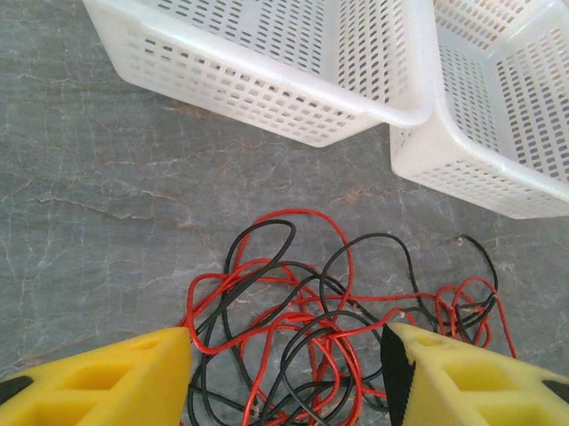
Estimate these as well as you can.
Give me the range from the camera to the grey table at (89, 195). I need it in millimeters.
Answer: 240 mm
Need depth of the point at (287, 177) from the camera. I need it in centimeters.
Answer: 31.3 cm
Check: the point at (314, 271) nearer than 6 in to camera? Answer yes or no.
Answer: No
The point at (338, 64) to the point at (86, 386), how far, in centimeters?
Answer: 36.9 cm
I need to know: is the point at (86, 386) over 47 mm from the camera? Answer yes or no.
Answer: Yes
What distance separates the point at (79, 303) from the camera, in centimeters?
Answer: 21.5 cm
